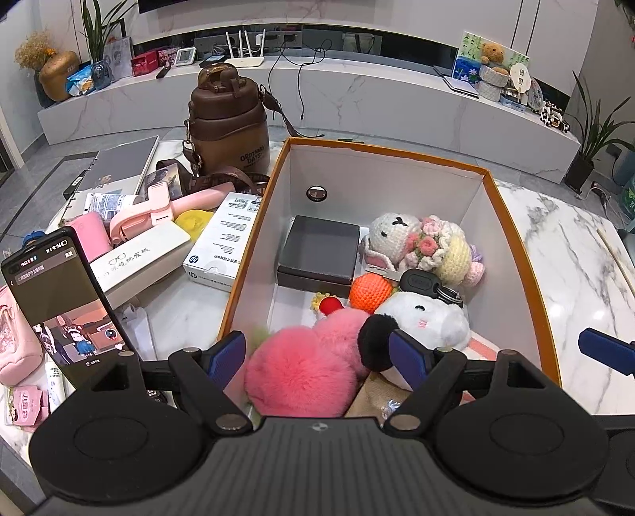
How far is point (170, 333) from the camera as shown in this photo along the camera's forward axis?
26.2 cm

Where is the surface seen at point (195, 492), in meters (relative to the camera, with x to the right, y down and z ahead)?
(-0.020, 0.037, 0.034)

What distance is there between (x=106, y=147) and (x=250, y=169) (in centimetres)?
150.7

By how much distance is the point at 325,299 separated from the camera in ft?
0.903

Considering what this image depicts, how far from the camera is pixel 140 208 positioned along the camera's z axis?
0.310m

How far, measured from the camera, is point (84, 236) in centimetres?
28.7

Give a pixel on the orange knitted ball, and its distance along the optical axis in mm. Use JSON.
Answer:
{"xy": [371, 292], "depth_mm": 259}

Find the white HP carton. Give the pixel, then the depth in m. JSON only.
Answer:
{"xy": [222, 246], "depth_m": 0.291}

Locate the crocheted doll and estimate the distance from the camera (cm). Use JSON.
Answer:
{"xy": [421, 246], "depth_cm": 25.2}

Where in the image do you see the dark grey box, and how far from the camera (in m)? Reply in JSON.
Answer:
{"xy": [322, 252], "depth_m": 0.287}

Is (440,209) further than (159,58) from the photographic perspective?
No

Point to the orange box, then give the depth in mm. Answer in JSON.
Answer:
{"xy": [509, 224], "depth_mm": 222}

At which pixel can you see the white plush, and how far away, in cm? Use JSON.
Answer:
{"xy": [425, 318], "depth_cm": 19.2}

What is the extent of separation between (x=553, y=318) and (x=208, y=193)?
474mm

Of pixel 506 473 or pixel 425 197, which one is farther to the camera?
pixel 425 197

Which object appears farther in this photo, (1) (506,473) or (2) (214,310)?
(2) (214,310)

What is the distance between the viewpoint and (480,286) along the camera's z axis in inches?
10.49

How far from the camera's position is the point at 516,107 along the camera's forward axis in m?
1.068

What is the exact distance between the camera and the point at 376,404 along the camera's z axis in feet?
0.636

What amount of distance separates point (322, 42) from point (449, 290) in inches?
56.84

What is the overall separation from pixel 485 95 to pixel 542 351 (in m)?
1.425

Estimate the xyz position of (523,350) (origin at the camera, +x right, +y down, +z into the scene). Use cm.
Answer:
(15.5, 6.4, 18.0)

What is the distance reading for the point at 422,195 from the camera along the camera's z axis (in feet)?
0.992
